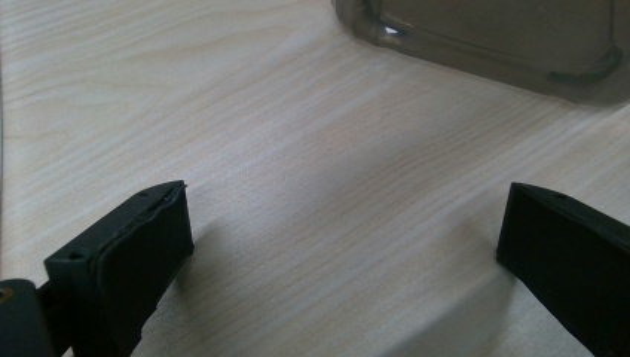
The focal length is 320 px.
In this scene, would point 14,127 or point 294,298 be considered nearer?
point 294,298

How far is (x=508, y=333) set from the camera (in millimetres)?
89

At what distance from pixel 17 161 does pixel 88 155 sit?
0.98 inches

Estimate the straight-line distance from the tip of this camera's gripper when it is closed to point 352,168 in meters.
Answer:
0.01

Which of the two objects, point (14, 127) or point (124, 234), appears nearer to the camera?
point (124, 234)

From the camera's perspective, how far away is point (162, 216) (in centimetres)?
7.3

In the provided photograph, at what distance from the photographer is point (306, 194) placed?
10.8 centimetres

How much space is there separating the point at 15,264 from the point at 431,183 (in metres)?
0.13

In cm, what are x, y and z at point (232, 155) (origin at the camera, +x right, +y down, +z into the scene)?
(-2.9, -0.8, 11.4)

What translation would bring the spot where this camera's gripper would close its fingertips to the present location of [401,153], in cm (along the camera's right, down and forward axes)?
(2.1, -1.6, 0.1)

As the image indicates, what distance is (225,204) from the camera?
4.19 inches

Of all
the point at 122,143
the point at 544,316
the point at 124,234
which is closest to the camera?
the point at 124,234

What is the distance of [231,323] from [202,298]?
0.037 ft

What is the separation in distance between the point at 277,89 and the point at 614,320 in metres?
0.12

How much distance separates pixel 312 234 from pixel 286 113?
0.05m

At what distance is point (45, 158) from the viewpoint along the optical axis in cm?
11.4

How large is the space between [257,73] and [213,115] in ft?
0.08

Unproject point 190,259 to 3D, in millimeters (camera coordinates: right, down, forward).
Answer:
(-38, 25, 99)

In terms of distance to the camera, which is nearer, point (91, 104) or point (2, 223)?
point (2, 223)

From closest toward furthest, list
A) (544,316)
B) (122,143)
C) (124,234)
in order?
(124,234) → (544,316) → (122,143)

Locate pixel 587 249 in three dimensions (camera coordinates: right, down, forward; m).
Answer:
(0.054, 0.014, 0.063)

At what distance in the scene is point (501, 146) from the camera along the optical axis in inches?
4.53

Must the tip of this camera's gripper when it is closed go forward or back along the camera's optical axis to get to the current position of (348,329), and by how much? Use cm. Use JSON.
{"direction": "back", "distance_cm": 2.3}

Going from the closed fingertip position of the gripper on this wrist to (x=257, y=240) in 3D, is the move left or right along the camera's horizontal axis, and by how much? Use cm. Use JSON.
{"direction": "left", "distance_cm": 2.8}

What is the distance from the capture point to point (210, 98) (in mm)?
125

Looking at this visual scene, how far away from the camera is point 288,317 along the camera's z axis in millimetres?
92

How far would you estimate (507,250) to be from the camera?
9.2 centimetres
